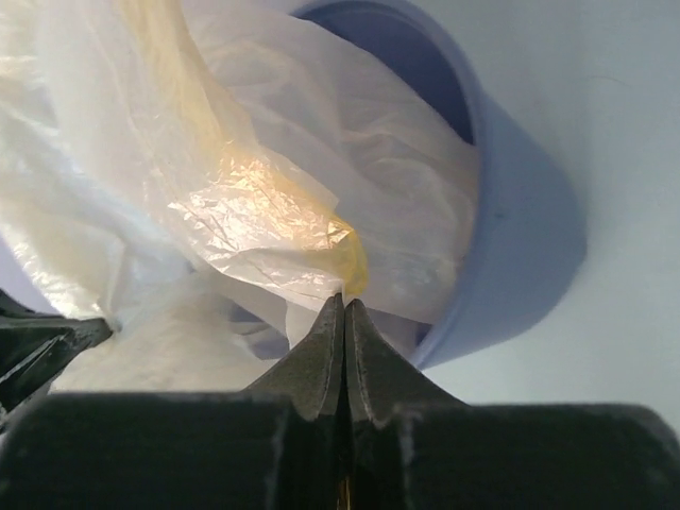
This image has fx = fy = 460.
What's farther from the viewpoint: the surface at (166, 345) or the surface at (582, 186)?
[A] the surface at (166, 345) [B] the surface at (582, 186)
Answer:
[B] the surface at (582, 186)
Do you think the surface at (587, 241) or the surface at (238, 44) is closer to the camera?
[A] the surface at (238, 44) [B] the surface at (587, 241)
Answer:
[A] the surface at (238, 44)
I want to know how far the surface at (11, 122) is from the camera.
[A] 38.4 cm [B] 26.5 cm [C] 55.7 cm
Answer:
[B] 26.5 cm
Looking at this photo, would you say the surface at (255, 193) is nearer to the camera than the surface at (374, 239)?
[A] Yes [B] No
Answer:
[A] Yes
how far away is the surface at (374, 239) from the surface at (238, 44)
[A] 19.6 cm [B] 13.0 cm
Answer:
[B] 13.0 cm
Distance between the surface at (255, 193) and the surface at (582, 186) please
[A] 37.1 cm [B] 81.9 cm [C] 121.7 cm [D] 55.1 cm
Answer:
[A] 37.1 cm
